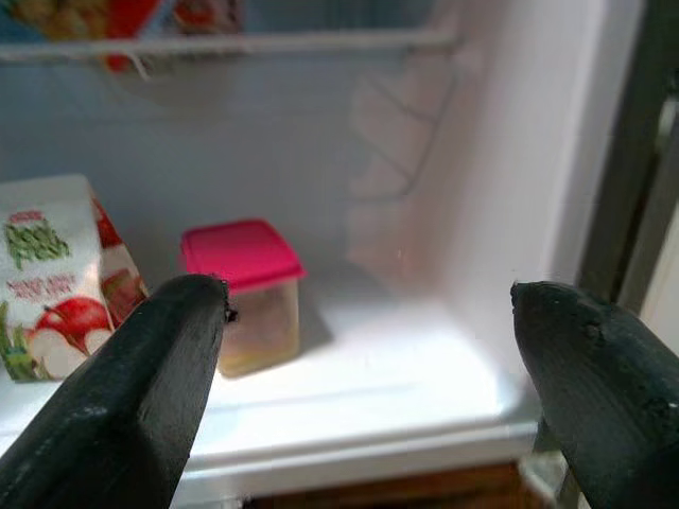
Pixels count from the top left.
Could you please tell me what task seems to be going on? The gripper seems to be reaching into a fridge, perhaps to pick up or put down an item.
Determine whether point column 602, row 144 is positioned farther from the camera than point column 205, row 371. Yes.
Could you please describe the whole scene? The photo looks into a white refrigerator, with a small lidded plastic tub and a carton showing red apples standing on a shelf. Colourful items are partly visible on the shelf above. Two dark gripper fingers reach in from the left and right edges.
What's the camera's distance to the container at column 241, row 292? 24.0 cm.
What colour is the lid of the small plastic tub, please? Bright pink
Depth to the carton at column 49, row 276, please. 24.5 cm.
